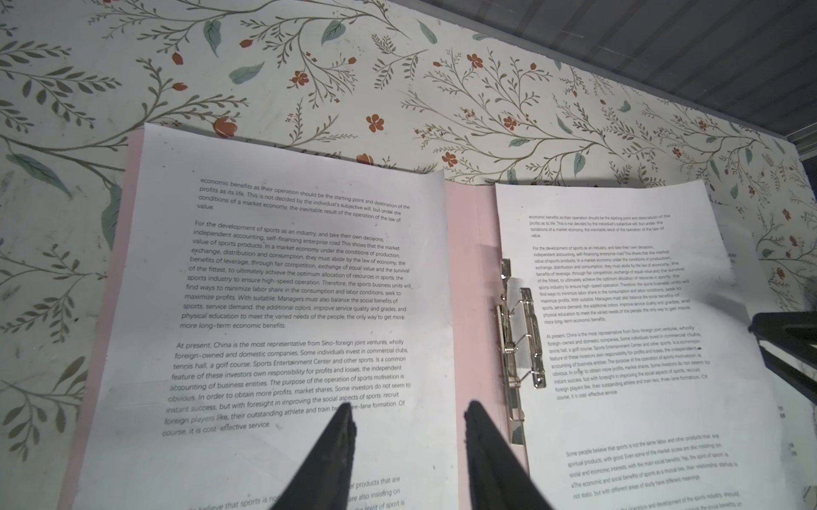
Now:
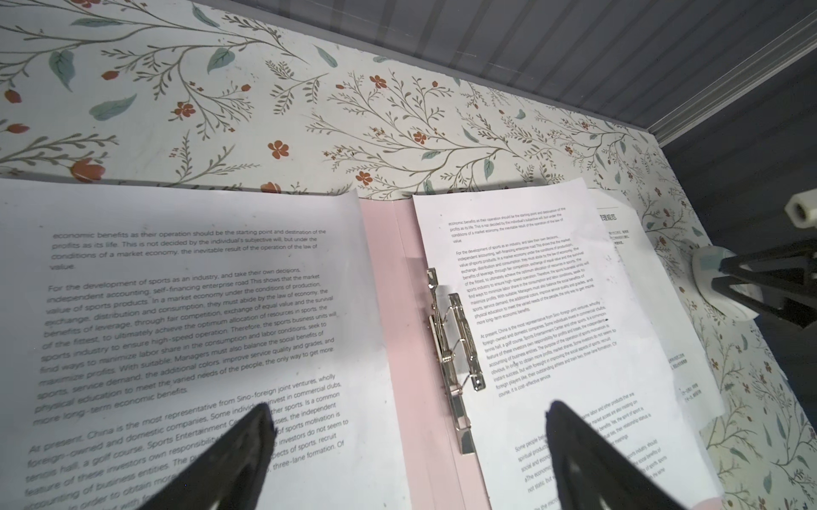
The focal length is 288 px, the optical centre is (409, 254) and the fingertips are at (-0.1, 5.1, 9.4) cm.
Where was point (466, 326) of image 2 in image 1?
[535, 322]
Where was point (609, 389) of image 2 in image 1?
[687, 423]
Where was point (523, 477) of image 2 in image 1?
[570, 483]
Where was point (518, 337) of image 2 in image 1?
[587, 345]
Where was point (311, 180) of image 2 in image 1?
[401, 156]
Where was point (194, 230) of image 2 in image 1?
[301, 190]
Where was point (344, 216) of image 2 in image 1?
[428, 195]
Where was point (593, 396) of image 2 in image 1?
[665, 425]
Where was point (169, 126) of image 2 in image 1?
[287, 92]
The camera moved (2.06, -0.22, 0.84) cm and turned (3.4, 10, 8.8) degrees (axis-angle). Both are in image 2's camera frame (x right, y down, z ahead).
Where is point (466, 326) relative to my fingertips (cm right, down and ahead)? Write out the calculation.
In image 1: (535, 322)
Lens distortion: small
With the camera's turn undone = (535, 322) rotated by (-3.4, -10, -8.8) degrees = (490, 320)
Disparity in x = 490 - 466 = 24 px
Pixels from centre = 490 - 409 = 81 px
Depth = (focal length * move right - pixels from centre * move ahead) / disparity = (288 * 2.06 - 81 * 0.84) / 24 = (593.28 - 68.04) / 24 = 525.24 / 24 = 21.9 cm
Right of the camera ≈ 4.4 cm
Down from the camera ≈ 5.1 cm
Offset = (right, down, depth) - fingertips = (4.4, 5.1, 21.9) - (-0.1, 5.1, 9.4) = (4.5, 0.0, 12.5) cm
Between the fingers? no
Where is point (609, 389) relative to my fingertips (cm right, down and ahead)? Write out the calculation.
In image 1: (687, 423)
Lens distortion: small, but non-square pixels can throw off triangulation
Estimated depth ≈ 26.9 cm
Right of the camera ≈ 18.8 cm
Down from the camera ≈ 11.8 cm
Offset = (right, down, depth) - fingertips = (18.8, 11.8, 26.9) - (-0.1, 5.1, 9.4) = (18.9, 6.7, 17.5) cm
Between the fingers? no
